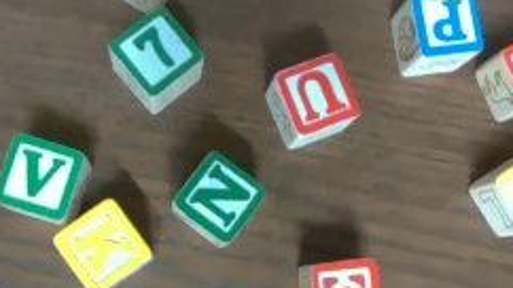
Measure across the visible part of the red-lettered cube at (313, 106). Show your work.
Physical size ≈ 3.3 cm
Endpoints: (298, 66), (326, 137)
Apparent size = √((326 − 298)² + (137 − 66)²) = 76 px
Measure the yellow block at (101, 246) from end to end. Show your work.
Physical size ≈ 3.1 cm
Endpoints: (80, 216), (125, 278)
Apparent size = √((125 − 80)² + (278 − 216)²) = 77 px
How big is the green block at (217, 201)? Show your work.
Physical size ≈ 3.1 cm
Endpoints: (197, 229), (242, 169)
Apparent size = √((242 − 197)² + (229 − 169)²) = 75 px
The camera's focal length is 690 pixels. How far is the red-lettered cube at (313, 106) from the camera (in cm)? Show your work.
Distance = focal length × physical size ÷ apparent size = 690 × 3.3 ÷ 76 = 30.0 cm
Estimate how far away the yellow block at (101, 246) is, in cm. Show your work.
Distance = focal length × physical size ÷ apparent size = 690 × 3.1 ÷ 77 = 27.8 cm
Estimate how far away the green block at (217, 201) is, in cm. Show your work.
Distance = focal length × physical size ÷ apparent size = 690 × 3.1 ÷ 75 = 28.5 cm
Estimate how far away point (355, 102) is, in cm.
30.1
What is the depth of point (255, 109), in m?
0.327
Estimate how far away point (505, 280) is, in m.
0.336
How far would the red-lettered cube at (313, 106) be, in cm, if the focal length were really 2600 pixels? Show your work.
Distance = focal length × physical size ÷ apparent size = 2600 × 3.3 ÷ 76 = 112.9 cm
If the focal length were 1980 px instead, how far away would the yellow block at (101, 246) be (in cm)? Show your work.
Distance = focal length × physical size ÷ apparent size = 1980 × 3.1 ÷ 77 = 79.7 cm
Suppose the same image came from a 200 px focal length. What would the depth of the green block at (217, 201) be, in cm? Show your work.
Distance = focal length × physical size ÷ apparent size = 200 × 3.1 ÷ 75 = 8.3 cm
